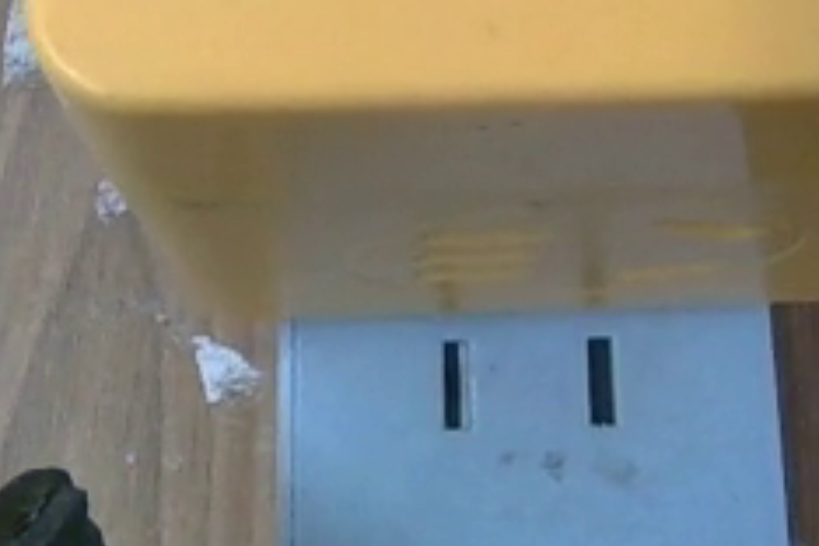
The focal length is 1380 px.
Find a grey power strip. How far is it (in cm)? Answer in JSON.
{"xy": [488, 470], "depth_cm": 11.6}
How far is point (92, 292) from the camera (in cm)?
15.9
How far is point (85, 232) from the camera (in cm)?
16.1
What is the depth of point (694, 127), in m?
0.066
